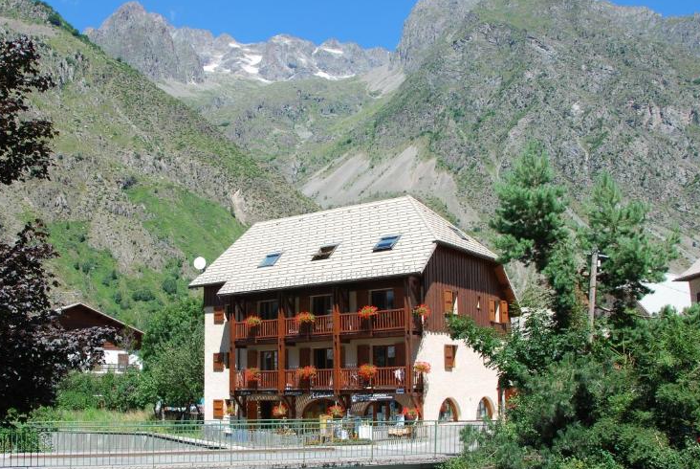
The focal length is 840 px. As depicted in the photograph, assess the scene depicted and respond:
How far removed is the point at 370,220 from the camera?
4490cm

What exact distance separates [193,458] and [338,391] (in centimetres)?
1793

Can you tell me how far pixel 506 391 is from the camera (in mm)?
46611

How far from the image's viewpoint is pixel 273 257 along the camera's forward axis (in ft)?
153

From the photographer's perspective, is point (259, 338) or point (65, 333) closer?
point (65, 333)

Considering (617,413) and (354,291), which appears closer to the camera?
(617,413)

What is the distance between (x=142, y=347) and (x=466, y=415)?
35175 mm

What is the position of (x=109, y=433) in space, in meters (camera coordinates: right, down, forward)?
(-6.91, 5.71, 23.62)

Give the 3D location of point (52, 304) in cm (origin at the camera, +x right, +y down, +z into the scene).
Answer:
(-619, 146, 1708)

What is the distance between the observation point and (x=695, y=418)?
801 inches

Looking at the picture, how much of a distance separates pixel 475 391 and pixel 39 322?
30.7 m

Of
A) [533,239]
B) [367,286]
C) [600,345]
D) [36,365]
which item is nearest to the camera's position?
[36,365]

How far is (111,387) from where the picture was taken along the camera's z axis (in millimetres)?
63083

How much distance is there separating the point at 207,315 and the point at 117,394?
55.1 feet

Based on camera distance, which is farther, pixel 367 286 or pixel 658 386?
pixel 367 286

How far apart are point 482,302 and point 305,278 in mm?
9594

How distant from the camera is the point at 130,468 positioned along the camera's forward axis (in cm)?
2089

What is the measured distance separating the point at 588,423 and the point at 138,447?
13.7m

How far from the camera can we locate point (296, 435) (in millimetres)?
27566

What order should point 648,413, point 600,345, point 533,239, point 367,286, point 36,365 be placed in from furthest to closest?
point 367,286 > point 533,239 > point 600,345 > point 648,413 > point 36,365

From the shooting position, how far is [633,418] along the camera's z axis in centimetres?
2158

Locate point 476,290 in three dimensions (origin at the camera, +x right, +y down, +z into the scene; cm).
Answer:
(657, 293, 4418)

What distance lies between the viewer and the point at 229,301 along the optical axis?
154 feet
